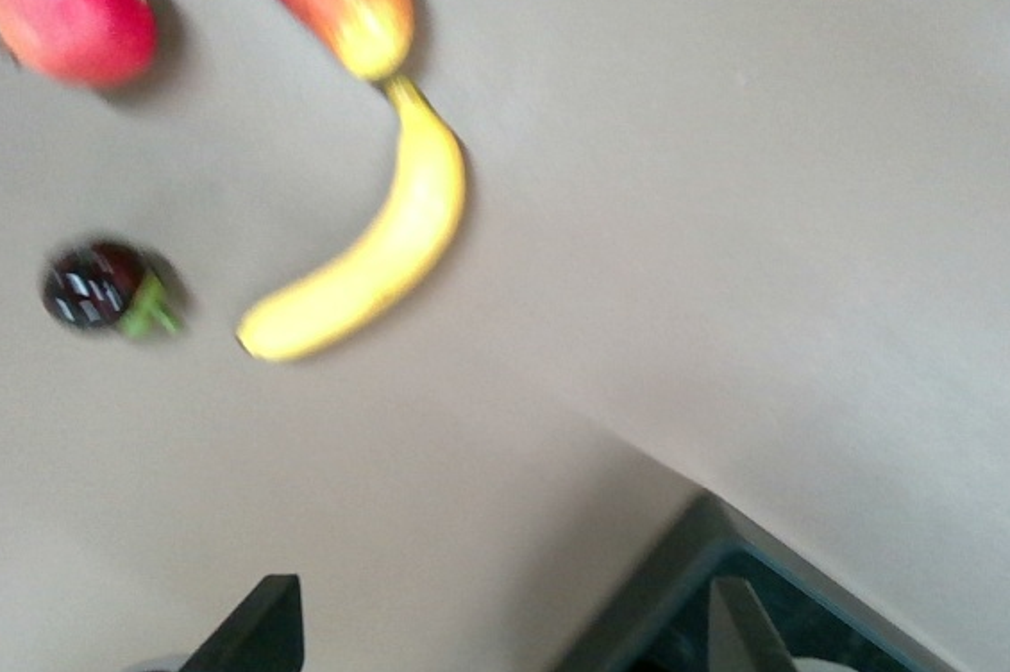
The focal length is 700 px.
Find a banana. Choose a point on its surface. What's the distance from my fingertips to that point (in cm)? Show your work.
Where the fingertips would meet: pixel (505, 614), depth ≈ 16.4 cm
Banana: pixel (406, 238), depth ≈ 39.7 cm
Ahead = object depth − fingertip depth = 39.7 − 16.4 = 23.3 cm
Right of the fingertips ≈ -7.1 cm
Down from the fingertips ≈ -12.8 cm
Total distance = √(ahead² + right² + down²) = √(23.3² + (-7.1)² + (-12.8)²) = 27.5 cm
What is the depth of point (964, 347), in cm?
42.2
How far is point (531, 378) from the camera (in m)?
0.44
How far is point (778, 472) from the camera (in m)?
0.44
